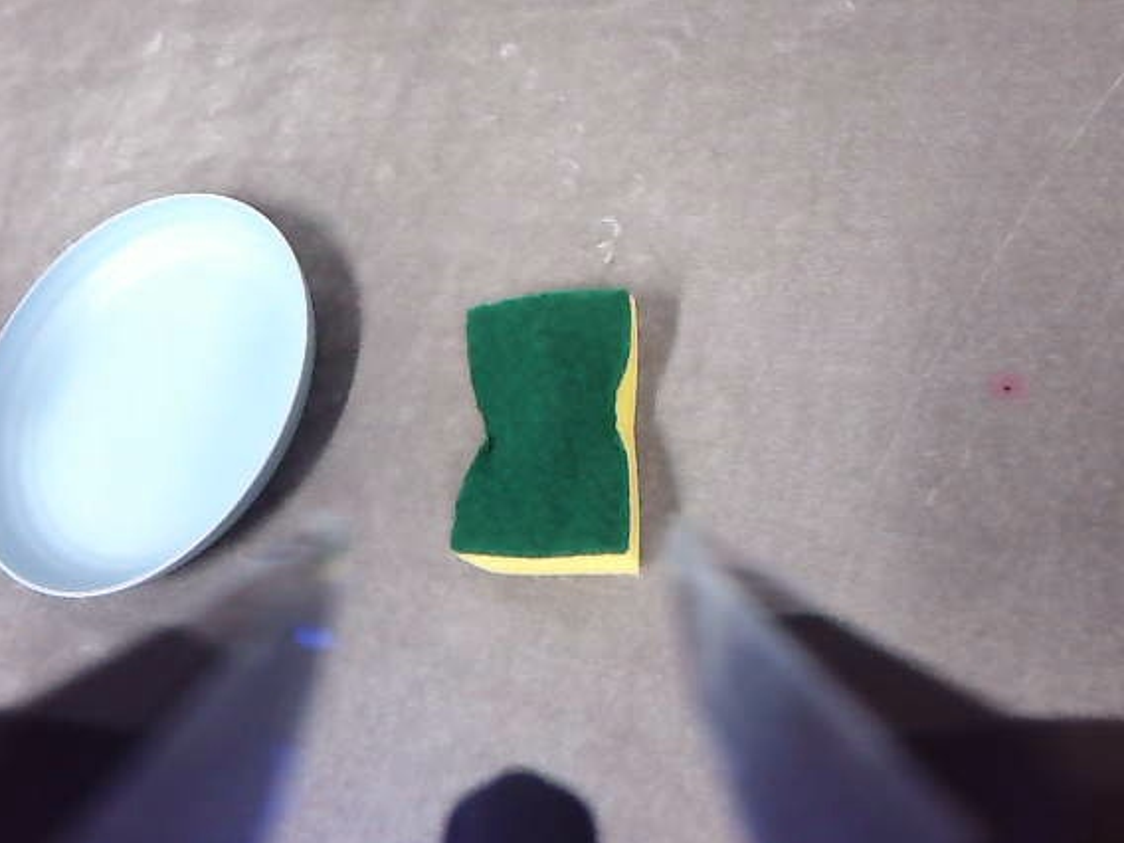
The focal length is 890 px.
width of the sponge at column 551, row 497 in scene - 5.5 centimetres
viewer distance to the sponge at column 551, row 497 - 30.9 centimetres
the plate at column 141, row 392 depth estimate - 44.0 centimetres
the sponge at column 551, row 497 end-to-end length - 10.2 centimetres
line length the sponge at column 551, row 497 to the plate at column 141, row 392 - 23.8 centimetres
